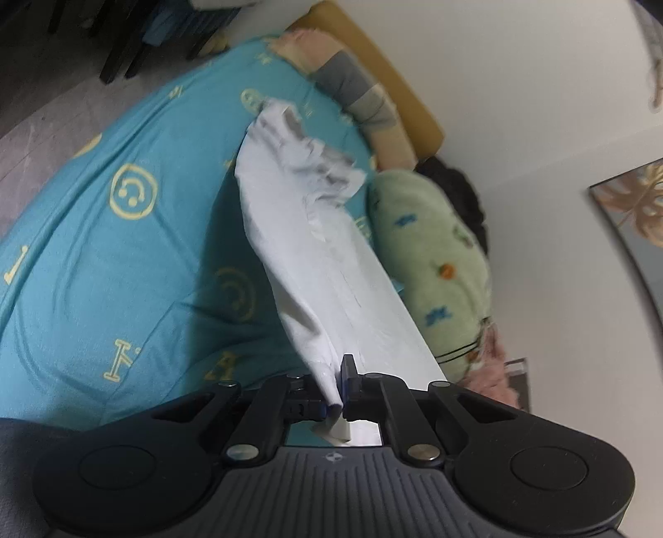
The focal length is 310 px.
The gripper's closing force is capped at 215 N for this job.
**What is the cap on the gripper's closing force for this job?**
The closing force is capped at 215 N.

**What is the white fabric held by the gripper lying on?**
The bed

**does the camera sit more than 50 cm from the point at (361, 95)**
Yep

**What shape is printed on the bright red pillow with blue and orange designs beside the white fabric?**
That pillow is pale green, not red.

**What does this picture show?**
A black gripper holds a piece of white fabric over a bed with blue bedding and several pillows, next to a white wall with a framed picture.

